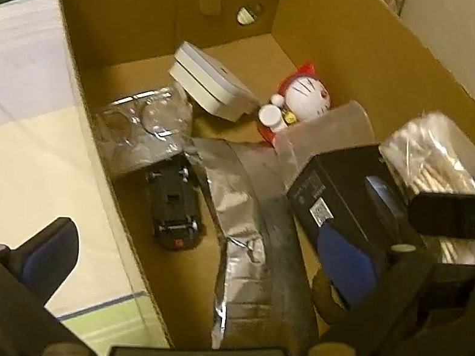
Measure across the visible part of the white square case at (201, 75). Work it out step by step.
Actual span ≈ 7.3 cm
Edge pixels: (175, 52), (244, 115)
Apparent span = √((244 - 175)² + (115 - 52)²) = 93 px
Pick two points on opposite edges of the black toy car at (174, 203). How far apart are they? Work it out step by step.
Actual span ≈ 6.4 cm
Edge pixels: (168, 159), (181, 250)
Apparent span = √((181 - 168)² + (250 - 159)²) = 92 px
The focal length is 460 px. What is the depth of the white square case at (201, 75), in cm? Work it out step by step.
Distance from the camera = focal length · actual span / apparent span = 460 · 7.3 / 93 = 36.1 cm
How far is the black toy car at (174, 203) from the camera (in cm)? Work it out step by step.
Distance from the camera = focal length · actual span / apparent span = 460 · 6.4 / 92 = 32.0 cm
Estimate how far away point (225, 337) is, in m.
0.23
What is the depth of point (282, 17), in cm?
43.4
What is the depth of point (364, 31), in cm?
32.5
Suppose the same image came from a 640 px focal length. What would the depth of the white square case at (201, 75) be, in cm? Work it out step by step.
Distance from the camera = focal length · actual span / apparent span = 640 · 7.3 / 93 = 50.2 cm
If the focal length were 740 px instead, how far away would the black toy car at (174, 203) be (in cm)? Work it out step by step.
Distance from the camera = focal length · actual span / apparent span = 740 · 6.4 / 92 = 51.5 cm
